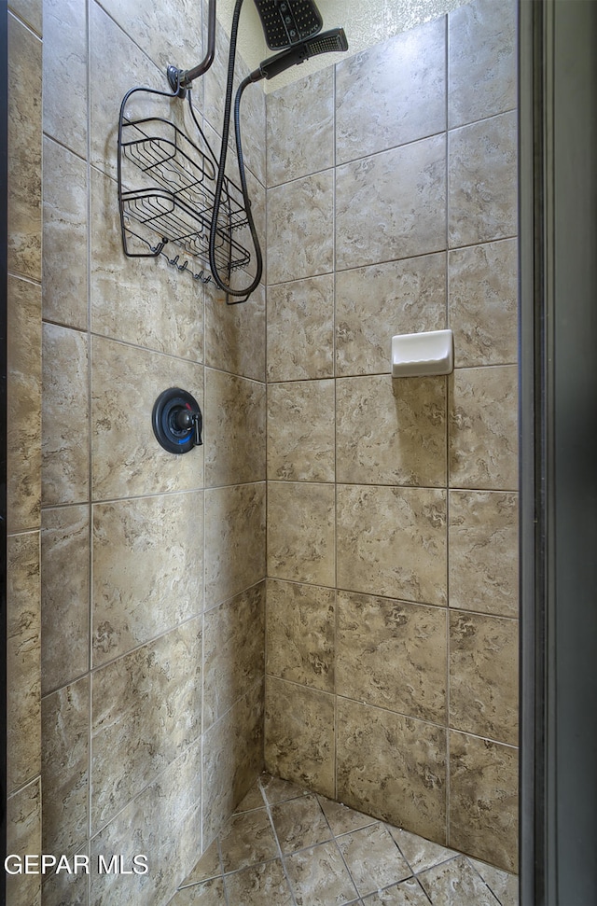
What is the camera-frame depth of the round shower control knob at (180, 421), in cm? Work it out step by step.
Edge pixels: (176, 387), (176, 455)
Actual span parallel to the image plane ≈ 16.4 cm
Span in pixels = 455 - 387 = 68 px
Focal length ≈ 400 px
Depth = focal length × actual span / span in pixels = 400 × 16.4 / 68 = 96.5 cm
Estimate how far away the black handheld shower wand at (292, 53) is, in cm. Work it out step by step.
Edge pixels: (248, 76), (347, 39)
Actual span parallel to the image plane ≈ 26.1 cm
Span in pixels = √((347 - 248)² + (76 - 39)²) = 106 px
Depth = focal length × actual span / span in pixels = 400 × 26.1 / 106 = 98.5 cm
